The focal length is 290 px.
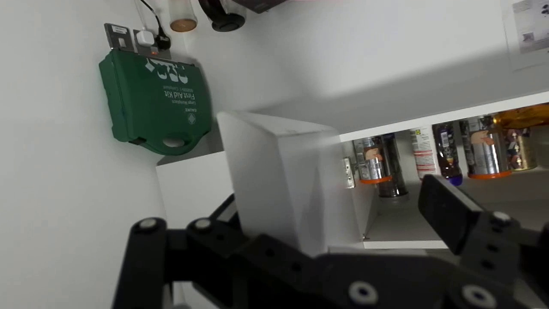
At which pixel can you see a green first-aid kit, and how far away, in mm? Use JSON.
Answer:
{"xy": [158, 102], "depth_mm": 900}

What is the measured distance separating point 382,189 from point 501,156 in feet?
0.86

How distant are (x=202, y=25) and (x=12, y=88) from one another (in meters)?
0.67

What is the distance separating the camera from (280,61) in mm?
1005

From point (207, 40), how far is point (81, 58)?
0.46 m

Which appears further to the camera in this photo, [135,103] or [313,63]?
[313,63]

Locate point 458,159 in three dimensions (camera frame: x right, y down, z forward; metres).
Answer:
(0.446, 0.014, 0.694)

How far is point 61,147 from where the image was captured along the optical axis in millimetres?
747

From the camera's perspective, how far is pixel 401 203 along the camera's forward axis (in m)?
0.77

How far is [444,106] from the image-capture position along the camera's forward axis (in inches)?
31.15

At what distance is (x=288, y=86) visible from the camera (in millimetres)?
1006

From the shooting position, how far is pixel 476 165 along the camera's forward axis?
0.61 meters

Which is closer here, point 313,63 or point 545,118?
point 545,118

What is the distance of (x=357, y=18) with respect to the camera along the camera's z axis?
0.87 metres

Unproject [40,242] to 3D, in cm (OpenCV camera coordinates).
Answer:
(-53.0, 20.4, 67.7)

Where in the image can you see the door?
(270, 180)

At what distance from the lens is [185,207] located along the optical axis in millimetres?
921

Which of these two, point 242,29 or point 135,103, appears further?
point 242,29

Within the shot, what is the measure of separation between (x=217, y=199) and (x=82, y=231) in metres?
0.35
